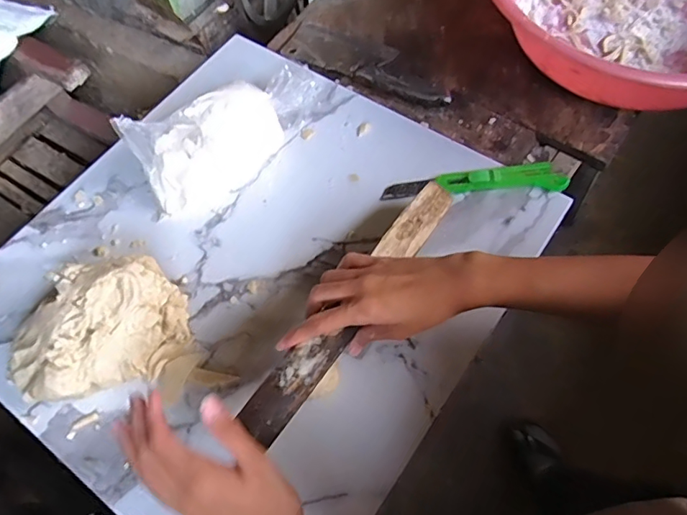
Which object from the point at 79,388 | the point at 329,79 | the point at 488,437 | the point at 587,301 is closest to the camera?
the point at 587,301

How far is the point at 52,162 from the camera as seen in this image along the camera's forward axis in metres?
1.17

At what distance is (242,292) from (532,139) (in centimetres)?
37.6

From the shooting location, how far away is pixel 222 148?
564 millimetres

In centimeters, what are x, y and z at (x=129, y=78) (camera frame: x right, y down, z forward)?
(-45.6, -38.3, 113.8)

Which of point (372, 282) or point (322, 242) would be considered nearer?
point (372, 282)

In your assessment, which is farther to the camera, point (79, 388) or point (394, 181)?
point (394, 181)

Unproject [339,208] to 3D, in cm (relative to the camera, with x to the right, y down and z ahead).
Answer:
(-0.3, -5.3, 56.5)

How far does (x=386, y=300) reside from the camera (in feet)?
1.28

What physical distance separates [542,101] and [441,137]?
139 mm

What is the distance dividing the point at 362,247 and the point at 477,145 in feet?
0.63

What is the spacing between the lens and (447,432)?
4.065ft

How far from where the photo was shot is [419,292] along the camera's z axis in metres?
0.39

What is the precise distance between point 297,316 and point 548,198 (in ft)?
0.97

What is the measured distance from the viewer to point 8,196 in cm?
113.7

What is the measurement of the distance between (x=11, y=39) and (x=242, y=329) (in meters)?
0.81

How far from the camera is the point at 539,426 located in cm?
118.2

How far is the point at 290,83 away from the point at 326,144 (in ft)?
0.30

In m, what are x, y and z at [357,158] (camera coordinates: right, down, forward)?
(0.017, -0.114, 0.591)

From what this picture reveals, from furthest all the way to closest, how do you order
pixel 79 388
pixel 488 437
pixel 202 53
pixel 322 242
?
pixel 488 437
pixel 202 53
pixel 322 242
pixel 79 388

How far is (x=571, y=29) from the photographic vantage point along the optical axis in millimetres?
645

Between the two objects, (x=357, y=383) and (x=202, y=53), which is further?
(x=202, y=53)

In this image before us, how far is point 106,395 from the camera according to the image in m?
0.51
